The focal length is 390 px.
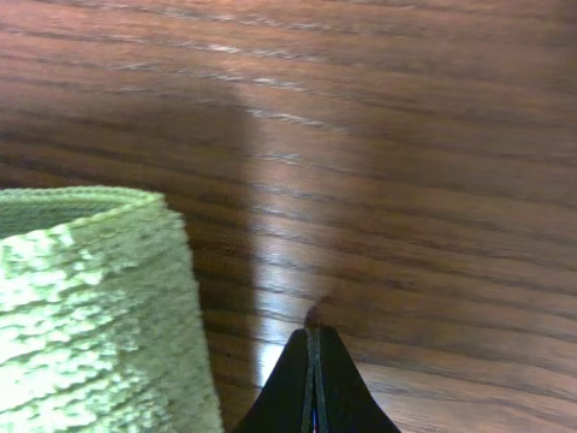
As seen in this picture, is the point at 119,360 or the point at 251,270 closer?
the point at 119,360

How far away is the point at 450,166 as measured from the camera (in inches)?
3.31

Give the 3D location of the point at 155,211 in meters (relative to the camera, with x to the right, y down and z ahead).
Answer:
(-0.025, -0.001, 0.075)

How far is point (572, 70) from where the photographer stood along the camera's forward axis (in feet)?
0.249

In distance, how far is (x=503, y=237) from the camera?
3.32 inches

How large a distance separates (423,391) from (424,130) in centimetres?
6.3

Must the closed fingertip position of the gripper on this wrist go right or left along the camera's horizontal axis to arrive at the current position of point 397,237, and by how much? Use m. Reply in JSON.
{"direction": "right", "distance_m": 0.020}

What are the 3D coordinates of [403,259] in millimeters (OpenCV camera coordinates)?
(27, 10, 89)

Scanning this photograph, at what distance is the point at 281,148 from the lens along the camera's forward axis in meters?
0.091

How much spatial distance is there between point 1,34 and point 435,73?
0.105 metres

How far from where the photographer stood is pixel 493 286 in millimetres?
86

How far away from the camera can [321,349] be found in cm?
7.9

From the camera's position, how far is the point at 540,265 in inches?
3.29

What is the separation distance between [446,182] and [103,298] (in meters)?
0.071

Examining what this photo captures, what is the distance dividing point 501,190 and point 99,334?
3.28 inches

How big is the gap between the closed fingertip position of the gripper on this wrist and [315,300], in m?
0.014

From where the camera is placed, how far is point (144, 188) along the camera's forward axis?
0.099 meters

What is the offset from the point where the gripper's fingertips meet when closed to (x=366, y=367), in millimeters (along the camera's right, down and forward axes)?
(14, 3, 1)

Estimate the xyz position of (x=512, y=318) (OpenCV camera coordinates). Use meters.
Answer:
(0.052, 0.023, 0.087)

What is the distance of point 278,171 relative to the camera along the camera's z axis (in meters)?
0.092

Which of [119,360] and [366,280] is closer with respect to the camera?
[119,360]

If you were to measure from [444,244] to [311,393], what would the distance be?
0.043m

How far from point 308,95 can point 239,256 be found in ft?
0.137
